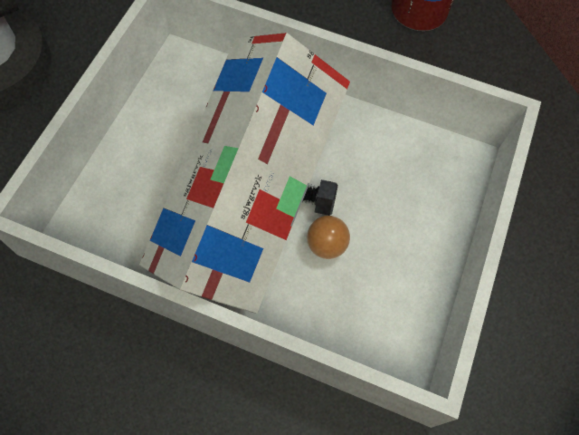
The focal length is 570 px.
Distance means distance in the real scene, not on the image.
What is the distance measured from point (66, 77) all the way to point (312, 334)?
380 mm

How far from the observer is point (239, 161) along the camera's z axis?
0.43 metres

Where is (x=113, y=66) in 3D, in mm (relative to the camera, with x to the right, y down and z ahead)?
(-170, -145, 551)

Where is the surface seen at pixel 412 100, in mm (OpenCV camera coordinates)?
(124, -119, 581)

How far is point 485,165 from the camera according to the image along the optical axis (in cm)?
58.3

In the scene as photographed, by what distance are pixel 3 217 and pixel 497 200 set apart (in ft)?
1.38

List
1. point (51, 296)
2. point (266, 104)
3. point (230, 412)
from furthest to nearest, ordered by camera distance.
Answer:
point (51, 296) → point (230, 412) → point (266, 104)

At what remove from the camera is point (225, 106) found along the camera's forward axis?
0.46 metres

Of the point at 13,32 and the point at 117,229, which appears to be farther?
the point at 13,32

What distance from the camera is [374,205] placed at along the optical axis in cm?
56.1

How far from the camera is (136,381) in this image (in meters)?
0.49

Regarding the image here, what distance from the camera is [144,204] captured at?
553mm

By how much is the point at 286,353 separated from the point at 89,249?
0.22m

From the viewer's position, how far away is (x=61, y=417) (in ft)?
1.55

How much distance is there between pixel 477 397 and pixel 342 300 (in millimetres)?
141

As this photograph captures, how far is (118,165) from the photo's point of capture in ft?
1.87

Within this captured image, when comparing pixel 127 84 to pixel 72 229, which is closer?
pixel 72 229
